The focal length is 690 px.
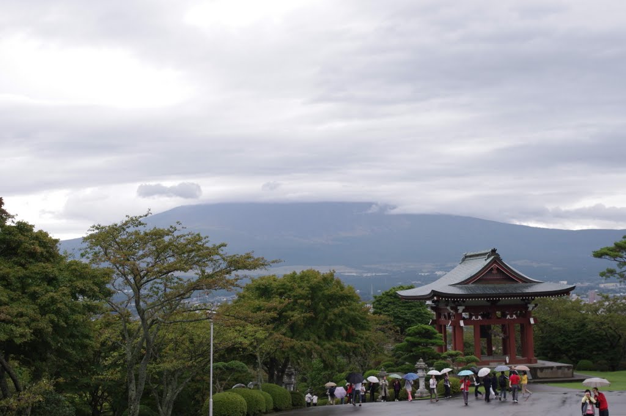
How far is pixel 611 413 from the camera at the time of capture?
27641 mm

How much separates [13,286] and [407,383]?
833 inches

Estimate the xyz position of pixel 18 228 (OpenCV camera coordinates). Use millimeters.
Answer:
(-11154, 774, 26250)

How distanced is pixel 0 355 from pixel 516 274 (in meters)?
32.2

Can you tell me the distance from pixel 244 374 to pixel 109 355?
1159 cm

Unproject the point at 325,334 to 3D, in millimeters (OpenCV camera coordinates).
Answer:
(793, 7990, 43938)

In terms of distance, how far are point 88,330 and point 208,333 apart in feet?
21.8

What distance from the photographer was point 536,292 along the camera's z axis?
43812 mm

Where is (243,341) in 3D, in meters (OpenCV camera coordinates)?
(-3.38, 6.42, 33.53)

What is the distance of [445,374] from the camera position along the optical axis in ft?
119

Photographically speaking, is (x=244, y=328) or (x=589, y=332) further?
(x=589, y=332)

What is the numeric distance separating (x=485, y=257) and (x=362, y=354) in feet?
41.1

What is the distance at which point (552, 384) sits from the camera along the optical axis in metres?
41.2

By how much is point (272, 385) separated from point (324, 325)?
783 cm

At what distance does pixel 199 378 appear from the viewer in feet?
125

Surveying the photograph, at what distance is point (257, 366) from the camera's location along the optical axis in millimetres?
42156

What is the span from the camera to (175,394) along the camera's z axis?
104 feet

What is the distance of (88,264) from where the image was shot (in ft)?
92.5

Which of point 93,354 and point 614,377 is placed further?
point 614,377

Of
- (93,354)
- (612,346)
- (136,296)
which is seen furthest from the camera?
(612,346)

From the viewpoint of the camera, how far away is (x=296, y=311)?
4272 cm

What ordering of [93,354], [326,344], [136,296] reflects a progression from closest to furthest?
1. [136,296]
2. [93,354]
3. [326,344]
